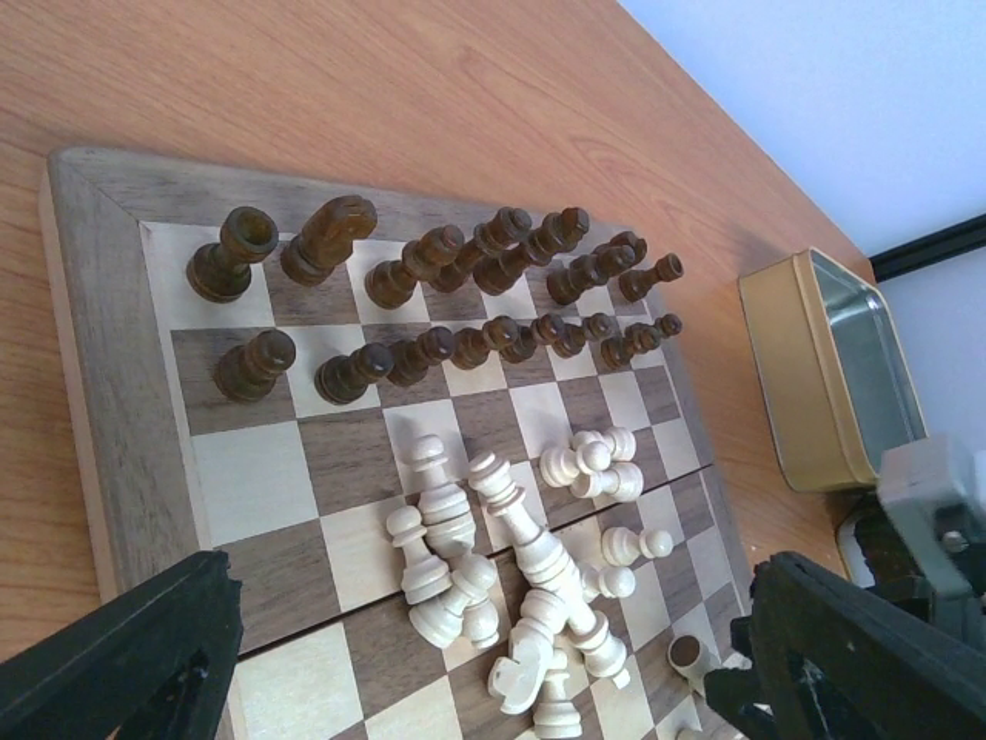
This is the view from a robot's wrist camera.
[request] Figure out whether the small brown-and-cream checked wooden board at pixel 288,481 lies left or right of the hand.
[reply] Left.
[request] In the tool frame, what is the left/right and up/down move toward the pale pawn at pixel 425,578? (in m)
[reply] 0.021 m left, 0.059 m down.
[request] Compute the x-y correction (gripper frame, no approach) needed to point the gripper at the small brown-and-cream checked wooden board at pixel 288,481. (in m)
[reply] 0.060 m left, 0.030 m down.
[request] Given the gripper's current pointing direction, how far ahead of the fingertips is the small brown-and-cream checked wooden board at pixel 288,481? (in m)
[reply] Roughly 0.072 m.
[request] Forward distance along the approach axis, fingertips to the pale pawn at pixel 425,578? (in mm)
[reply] Roughly 64 mm.
